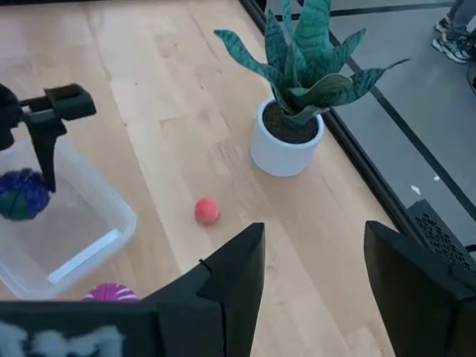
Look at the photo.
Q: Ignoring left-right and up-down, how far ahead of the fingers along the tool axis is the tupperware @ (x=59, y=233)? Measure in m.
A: approx. 0.222 metres
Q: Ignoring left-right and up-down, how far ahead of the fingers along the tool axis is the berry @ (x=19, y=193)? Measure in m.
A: approx. 0.183 metres
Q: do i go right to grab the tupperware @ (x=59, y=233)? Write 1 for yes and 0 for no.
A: 0
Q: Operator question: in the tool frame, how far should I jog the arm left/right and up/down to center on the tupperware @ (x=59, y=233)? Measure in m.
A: 0.268 metres to the left; 0.129 metres down
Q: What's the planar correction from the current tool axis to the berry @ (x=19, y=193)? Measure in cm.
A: 26.4 centimetres to the left; 6.3 centimetres down
